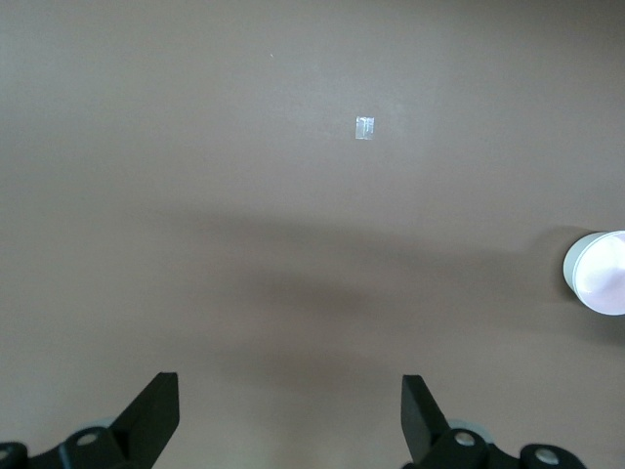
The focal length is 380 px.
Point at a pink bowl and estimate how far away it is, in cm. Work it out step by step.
Pixel: (598, 275)
Opposite edges: (593, 233), (593, 311)
Size in pixels = 311 - 233 = 78 px
Physical size ≈ 11.3 cm
Depth = focal length · physical size / size in pixels = 380 · 11.3 / 78 = 55.1 cm
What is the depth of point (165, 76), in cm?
53.2
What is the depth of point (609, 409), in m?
0.603
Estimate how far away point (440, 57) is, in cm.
51.0
